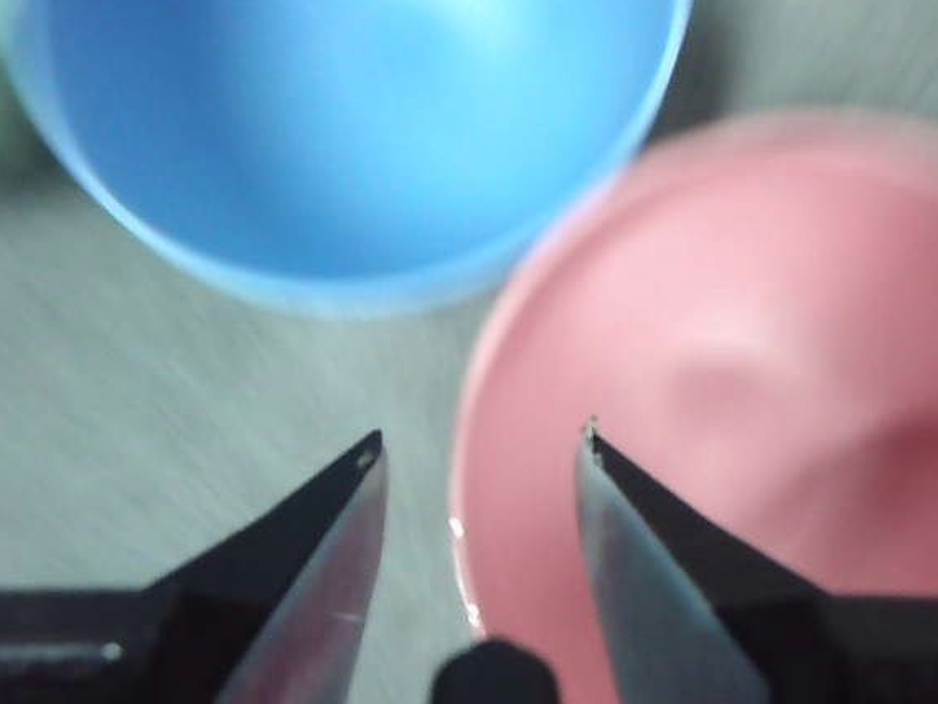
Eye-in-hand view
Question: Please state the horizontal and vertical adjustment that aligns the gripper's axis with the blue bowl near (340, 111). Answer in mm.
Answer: Go 43 mm to the left and 46 mm up.

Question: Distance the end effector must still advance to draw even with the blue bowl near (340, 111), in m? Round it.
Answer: Looks like 0.12 m.

